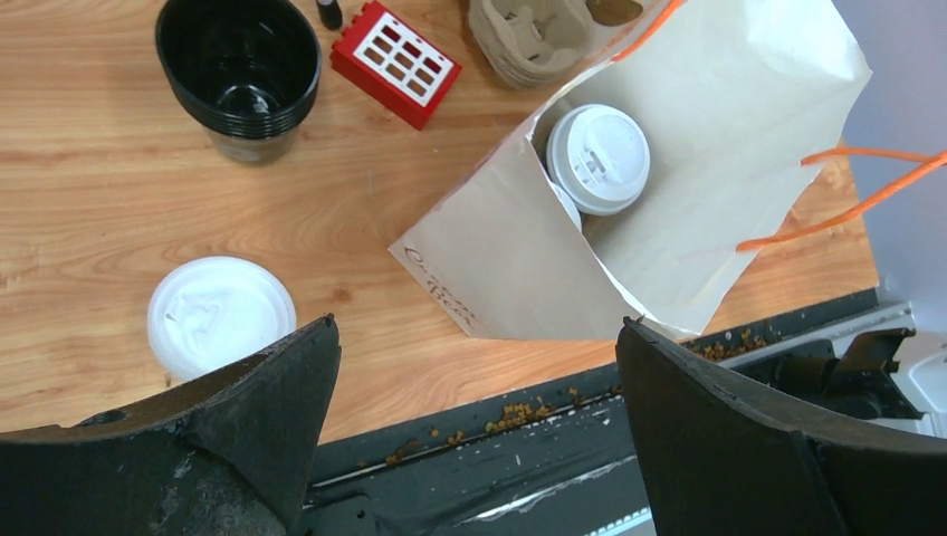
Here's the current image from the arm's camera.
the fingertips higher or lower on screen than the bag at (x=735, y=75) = lower
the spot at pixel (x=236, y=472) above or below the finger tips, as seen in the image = below
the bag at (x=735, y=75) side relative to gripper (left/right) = right
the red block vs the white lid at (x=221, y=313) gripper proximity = white lid
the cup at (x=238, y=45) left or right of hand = left
